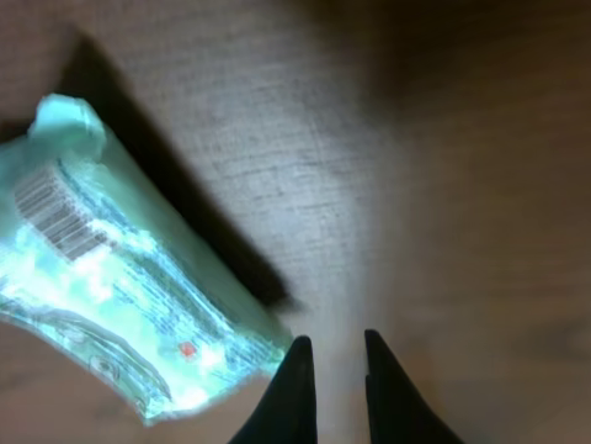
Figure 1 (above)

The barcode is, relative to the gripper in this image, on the left.
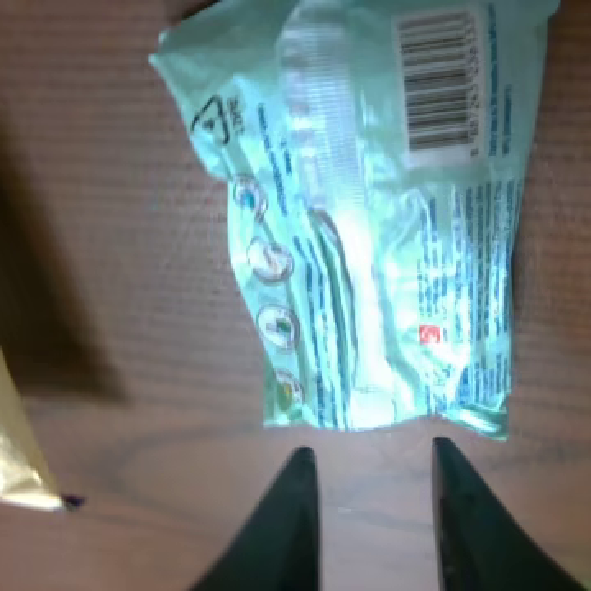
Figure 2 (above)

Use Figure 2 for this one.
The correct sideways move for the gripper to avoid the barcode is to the left.
